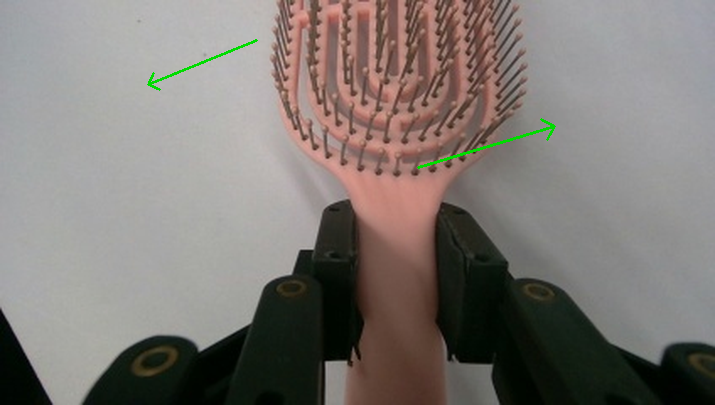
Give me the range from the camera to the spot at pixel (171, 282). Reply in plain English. It's about 14.4 cm away.
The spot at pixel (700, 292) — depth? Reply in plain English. 12.0 cm.
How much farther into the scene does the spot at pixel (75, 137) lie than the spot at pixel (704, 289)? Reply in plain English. About 3.4 cm further away.
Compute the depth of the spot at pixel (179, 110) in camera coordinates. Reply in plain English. 14.9 cm.
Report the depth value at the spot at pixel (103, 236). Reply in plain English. Approximately 14.9 cm.
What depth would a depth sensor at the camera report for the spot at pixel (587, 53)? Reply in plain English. I'd say 13.0 cm.
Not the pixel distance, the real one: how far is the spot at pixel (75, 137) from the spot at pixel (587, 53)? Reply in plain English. Around 20.5 cm, point to point.
